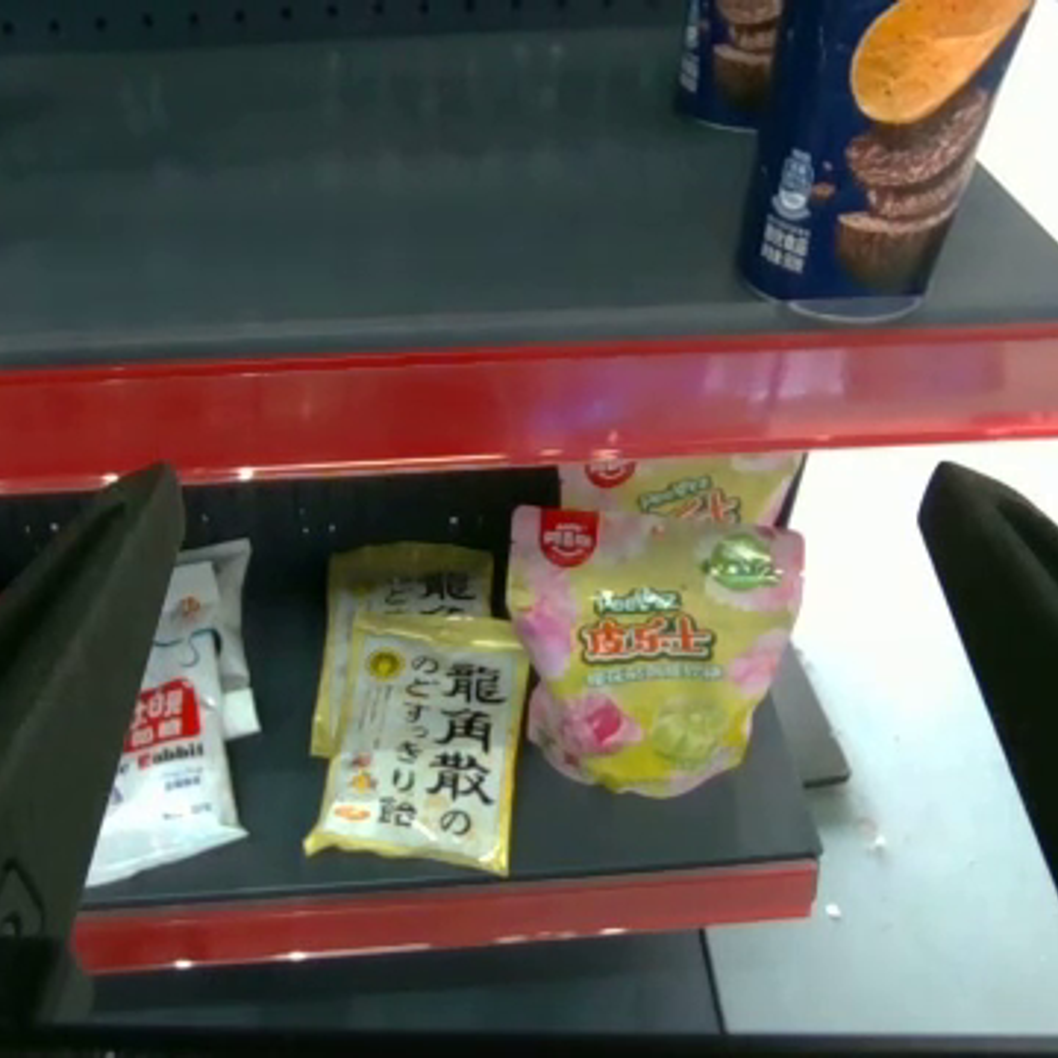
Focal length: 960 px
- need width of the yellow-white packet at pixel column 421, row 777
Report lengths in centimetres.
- 12.3 cm
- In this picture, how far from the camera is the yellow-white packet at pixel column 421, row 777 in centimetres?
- 66.6 cm
